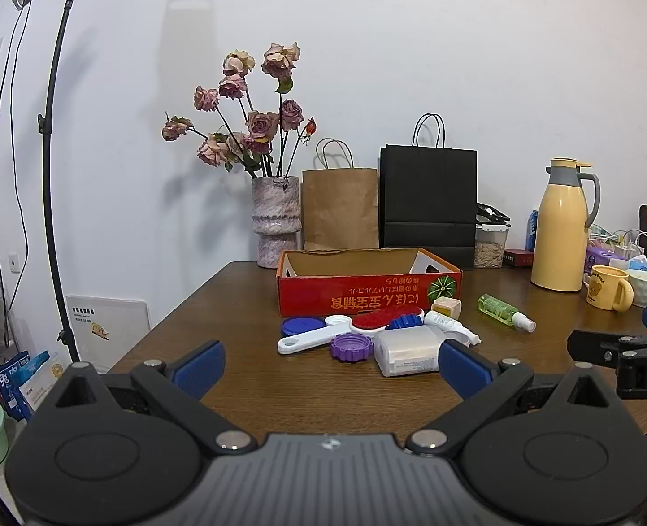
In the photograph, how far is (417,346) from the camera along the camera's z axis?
0.377 meters

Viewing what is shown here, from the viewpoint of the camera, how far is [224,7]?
810 millimetres

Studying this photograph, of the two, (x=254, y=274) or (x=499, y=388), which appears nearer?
(x=499, y=388)

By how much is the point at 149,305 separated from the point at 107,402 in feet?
3.748

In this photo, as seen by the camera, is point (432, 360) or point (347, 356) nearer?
point (432, 360)

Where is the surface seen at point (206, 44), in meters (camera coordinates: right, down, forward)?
(-0.375, -0.688, 0.845)

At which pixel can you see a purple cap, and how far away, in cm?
(353,347), 41.1 cm

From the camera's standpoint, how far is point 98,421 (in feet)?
0.182

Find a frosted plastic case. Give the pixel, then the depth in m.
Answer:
(406, 351), 0.373 m

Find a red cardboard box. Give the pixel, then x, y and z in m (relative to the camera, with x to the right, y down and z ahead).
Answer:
[366,299], at (0.073, 0.063, 0.566)

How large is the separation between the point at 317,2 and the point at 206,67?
1.311ft

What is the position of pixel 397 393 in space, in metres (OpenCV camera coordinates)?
(0.081, 0.145, 0.346)

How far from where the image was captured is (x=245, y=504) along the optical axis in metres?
0.042

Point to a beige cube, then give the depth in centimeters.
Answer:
[447, 307], 51.5 centimeters

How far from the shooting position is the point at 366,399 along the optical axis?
0.338 metres

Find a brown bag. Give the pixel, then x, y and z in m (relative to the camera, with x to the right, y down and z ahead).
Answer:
(340, 210), at (0.045, -0.142, 0.888)

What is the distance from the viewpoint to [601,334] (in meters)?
0.132

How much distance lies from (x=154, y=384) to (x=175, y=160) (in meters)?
1.018

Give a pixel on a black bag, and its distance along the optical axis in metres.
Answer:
(427, 203), 0.832 metres

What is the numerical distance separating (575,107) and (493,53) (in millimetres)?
363

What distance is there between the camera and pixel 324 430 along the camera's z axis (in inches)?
11.45

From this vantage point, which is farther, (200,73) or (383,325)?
(200,73)

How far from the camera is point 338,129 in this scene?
0.903 metres
